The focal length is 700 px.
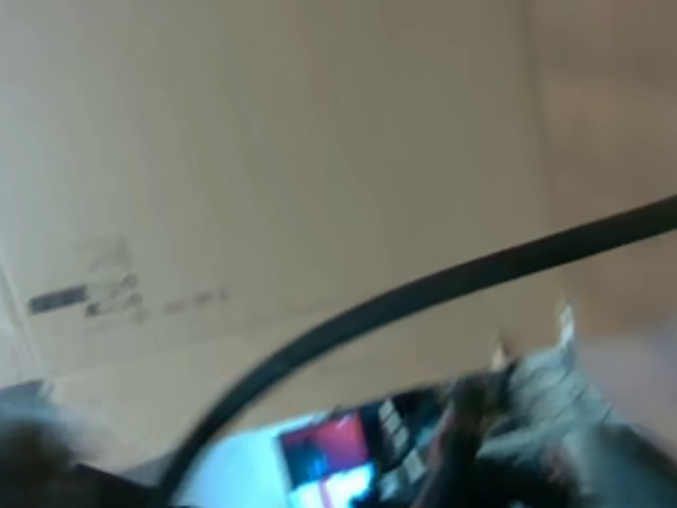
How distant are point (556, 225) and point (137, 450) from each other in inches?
23.66

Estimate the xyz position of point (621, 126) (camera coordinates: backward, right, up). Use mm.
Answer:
(-667, 273, 123)

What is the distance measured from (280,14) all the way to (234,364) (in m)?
0.434

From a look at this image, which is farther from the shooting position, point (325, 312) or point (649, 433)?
point (325, 312)

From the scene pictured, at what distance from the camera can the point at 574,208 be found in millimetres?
805

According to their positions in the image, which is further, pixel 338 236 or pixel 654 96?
pixel 338 236

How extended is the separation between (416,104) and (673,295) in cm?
35.8

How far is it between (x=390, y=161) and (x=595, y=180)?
240 mm

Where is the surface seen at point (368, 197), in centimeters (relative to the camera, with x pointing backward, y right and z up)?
(-86.2, 3.7, 7.0)

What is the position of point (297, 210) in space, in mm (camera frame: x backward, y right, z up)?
(-852, -50, 53)

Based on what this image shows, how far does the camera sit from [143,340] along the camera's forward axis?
2.866 feet

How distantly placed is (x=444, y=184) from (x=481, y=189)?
0.049 m

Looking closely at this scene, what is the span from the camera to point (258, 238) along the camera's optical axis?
0.856m

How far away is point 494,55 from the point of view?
32.91 inches

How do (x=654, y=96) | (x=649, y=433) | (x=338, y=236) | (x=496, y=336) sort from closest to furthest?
(x=654, y=96) < (x=649, y=433) < (x=338, y=236) < (x=496, y=336)

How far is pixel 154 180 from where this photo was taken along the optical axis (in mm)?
816

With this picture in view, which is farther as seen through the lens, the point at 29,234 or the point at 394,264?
the point at 394,264

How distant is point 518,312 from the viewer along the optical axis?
3.109 ft

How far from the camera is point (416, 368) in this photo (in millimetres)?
946

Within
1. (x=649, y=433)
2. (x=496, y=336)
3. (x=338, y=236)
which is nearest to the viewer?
(x=649, y=433)

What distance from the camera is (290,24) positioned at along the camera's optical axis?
78.5 centimetres

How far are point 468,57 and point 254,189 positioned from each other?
30.2 cm

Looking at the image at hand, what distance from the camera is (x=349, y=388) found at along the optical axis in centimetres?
93.5
